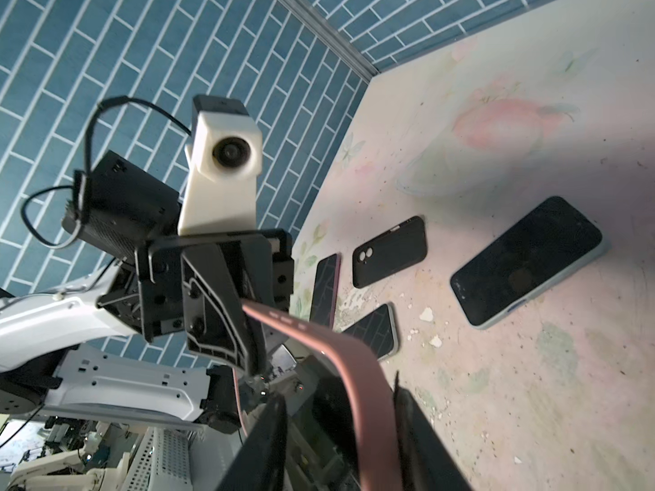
required lateral move for the black phone case at <398, 247> ... right
forward reach from the gripper tips to the black phone case at <398, 247> (inches) ... 14
